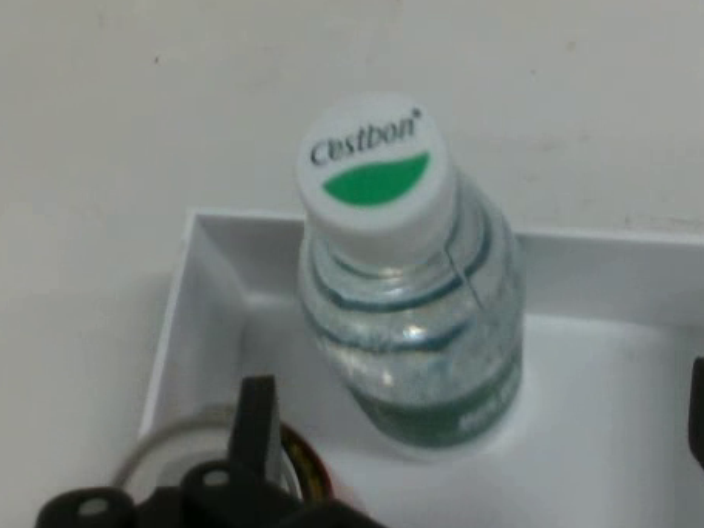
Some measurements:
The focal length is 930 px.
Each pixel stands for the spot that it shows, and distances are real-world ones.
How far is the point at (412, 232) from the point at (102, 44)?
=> They're about 10.5 inches apart.
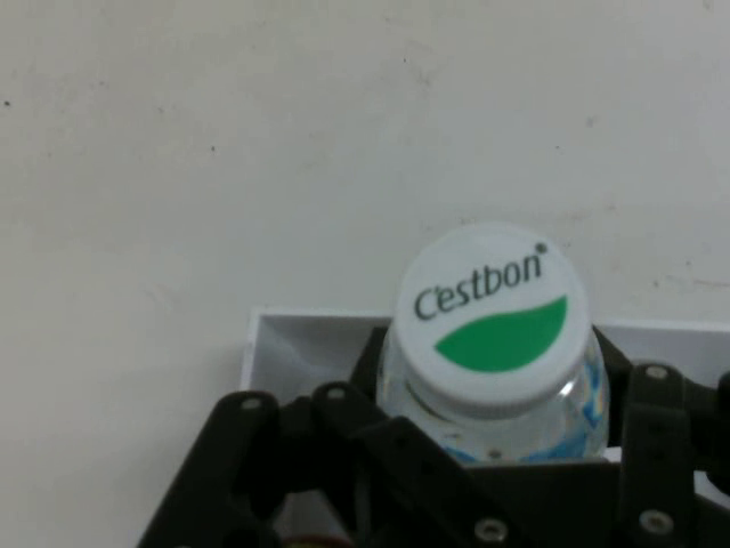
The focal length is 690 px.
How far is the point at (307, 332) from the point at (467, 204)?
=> They're about 3.9 inches apart.
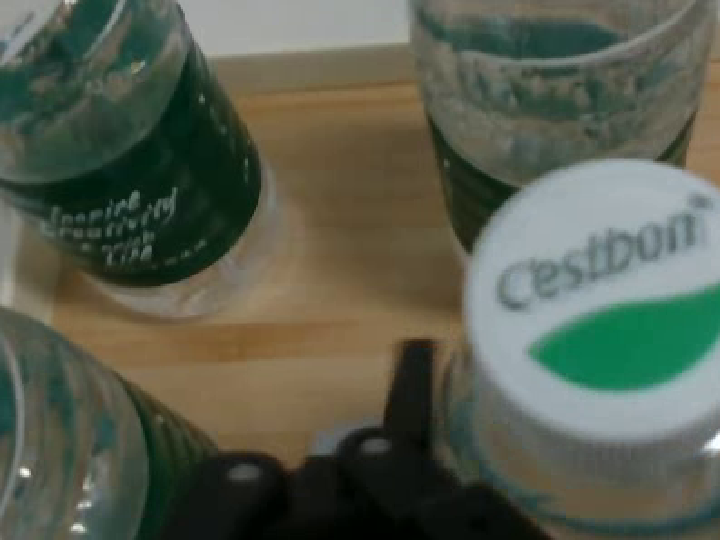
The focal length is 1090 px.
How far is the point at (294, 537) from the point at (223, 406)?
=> They're about 7.6 inches apart.
